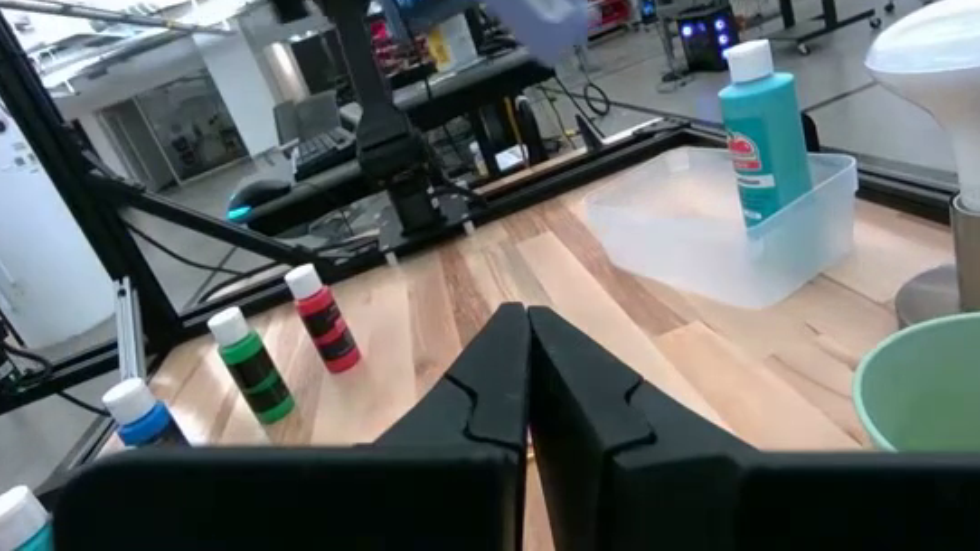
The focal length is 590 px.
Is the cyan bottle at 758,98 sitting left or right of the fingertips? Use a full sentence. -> The lateral correction needed for the cyan bottle at 758,98 is to the right.
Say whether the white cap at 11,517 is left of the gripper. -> yes
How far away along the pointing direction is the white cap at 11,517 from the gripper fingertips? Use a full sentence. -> The axial distance from the jaws to the white cap at 11,517 is 138 mm.
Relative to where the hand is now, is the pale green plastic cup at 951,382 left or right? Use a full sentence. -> In the photo, the pale green plastic cup at 951,382 is found to the right of the gripper.
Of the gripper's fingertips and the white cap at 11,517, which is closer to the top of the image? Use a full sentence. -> The gripper's fingertips are nearer the top of the image than the white cap at 11,517.
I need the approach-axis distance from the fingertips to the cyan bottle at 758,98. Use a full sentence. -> To be level with the cyan bottle at 758,98, the gripper must still advance 296 mm.
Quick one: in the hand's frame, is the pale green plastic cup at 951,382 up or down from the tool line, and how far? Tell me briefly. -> Shift 56 mm down.
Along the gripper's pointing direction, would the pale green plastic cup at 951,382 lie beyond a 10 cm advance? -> no
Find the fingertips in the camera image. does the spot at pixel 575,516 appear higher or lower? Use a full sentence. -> In the camera image, the spot at pixel 575,516 appears lower than the fingertips.
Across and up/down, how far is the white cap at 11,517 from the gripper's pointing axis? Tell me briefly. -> Go 256 mm left and 197 mm down.
